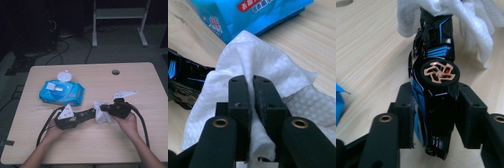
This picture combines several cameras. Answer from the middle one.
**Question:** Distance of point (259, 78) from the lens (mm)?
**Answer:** 104

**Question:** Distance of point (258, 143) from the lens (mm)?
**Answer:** 72

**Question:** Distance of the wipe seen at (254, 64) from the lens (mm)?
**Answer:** 116

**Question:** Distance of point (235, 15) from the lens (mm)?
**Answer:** 211

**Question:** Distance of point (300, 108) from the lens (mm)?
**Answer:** 123

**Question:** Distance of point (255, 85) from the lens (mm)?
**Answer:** 96

